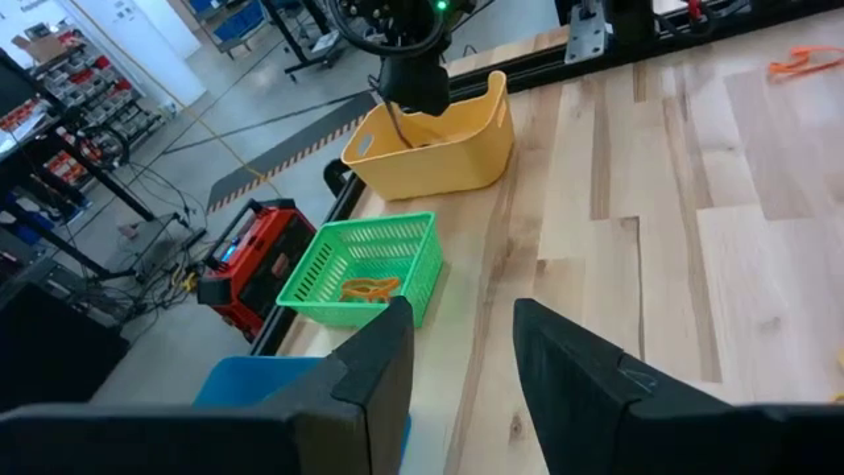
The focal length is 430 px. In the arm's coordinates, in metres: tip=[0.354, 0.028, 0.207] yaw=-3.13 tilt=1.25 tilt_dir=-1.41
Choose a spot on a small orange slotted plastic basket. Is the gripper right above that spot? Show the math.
Small orange slotted plastic basket: at (455, 158)
Where the gripper would land: below the picture
Gap right in the picture ≈ -0.040 m
Gap up in the picture ≈ 0.341 m
Picture right, in the arm's axes = (cos(yaw), sin(yaw)) = (cos(-3.13), sin(-3.13)) = (-1.000, -0.012)
Picture up, in the arm's axes = (-sin(yaw), cos(yaw)) = (0.012, -1.000)
Move = gap right × picture right + gap up × picture up = -0.040 × (-1.000, -0.012) + 0.341 × (0.012, -1.000) = (0.044, -0.341) m
New position = tip + move = (0.354, 0.028) + (0.044, -0.341) = (0.398, -0.313) m
Length of the move = √(0.044² + (-0.341)²) = 0.344 m
Lined up (within 0.02 m)? 0.344 ≥ 0.02, so no
